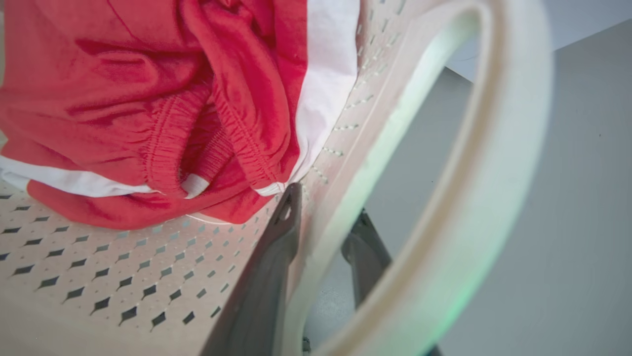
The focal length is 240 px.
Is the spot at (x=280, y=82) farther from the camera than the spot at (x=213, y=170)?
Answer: No.
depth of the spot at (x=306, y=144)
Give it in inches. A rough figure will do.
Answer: 6 inches.
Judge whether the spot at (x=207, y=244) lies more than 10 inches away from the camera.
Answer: No.
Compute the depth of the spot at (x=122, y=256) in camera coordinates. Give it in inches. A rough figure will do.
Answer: 6 inches.
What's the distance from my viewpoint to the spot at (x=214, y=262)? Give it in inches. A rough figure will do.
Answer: 7 inches.
